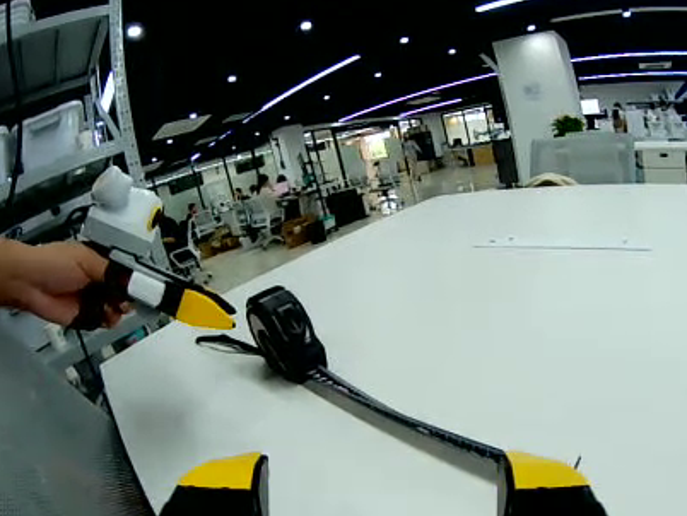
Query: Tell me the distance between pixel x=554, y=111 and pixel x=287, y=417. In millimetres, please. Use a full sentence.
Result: Pixel x=287, y=417 lies at a distance from pixel x=554, y=111 of about 5453 millimeters.
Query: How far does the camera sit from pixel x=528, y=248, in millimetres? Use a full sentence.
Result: The picture puts pixel x=528, y=248 at a depth of 507 millimeters.
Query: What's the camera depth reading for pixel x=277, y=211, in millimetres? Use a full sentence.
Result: From the lens, pixel x=277, y=211 is about 5498 millimeters away.
